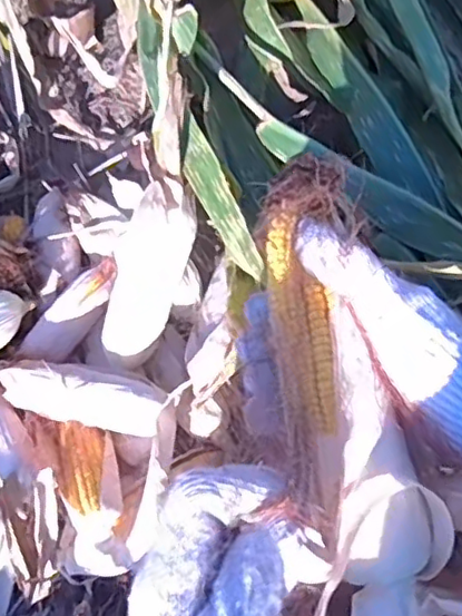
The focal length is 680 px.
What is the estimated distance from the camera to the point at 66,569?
0.719 m

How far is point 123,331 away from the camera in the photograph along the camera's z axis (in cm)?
77.8

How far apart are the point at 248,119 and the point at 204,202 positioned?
0.162 meters

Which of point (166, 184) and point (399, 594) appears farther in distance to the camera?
point (166, 184)

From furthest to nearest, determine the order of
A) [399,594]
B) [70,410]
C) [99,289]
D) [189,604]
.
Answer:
1. [99,289]
2. [70,410]
3. [399,594]
4. [189,604]

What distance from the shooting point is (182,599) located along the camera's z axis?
0.820ft

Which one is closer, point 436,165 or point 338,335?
point 338,335

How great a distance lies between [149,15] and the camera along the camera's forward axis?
2.901 feet

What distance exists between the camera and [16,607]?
715 millimetres

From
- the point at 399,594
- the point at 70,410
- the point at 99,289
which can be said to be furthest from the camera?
the point at 99,289

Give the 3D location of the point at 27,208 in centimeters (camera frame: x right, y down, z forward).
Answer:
(-28.0, -13.6, 91.9)

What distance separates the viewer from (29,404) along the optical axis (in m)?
0.744

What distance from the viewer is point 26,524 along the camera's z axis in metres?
0.713

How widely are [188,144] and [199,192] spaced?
58 millimetres

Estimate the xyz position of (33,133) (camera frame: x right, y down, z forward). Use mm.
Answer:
(-283, -250, 961)

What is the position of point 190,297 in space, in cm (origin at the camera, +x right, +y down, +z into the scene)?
(-5.0, -1.2, 83.2)

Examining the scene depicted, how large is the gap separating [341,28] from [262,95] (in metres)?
0.134

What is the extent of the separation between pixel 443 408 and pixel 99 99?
2.639 feet

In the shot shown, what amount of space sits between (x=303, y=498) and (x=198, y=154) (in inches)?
22.77

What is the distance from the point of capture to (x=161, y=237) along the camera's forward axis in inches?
31.15

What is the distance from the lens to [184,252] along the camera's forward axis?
0.796m

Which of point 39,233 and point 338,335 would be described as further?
point 39,233
